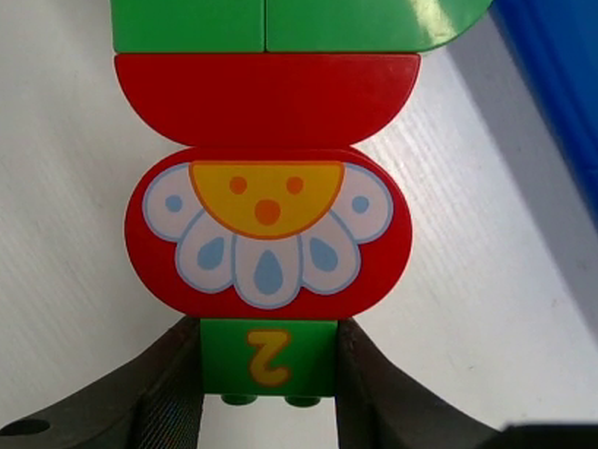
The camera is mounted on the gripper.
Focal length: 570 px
Estimate the extra distance from the camera to the point at (x=585, y=136) compared with the point at (x=322, y=236).
A: 132 mm
B: 30 mm
C: 63 mm
A
does the point at (x=107, y=57) exceed 500 mm in distance from the camera
A: Yes
B: No
B
Guess how far the point at (x=44, y=133) is from the lens.
A: 244 mm
B: 146 mm
C: 408 mm
A
I want to know how far the point at (x=334, y=215) is from the camera.
A: 268 mm
B: 123 mm
B
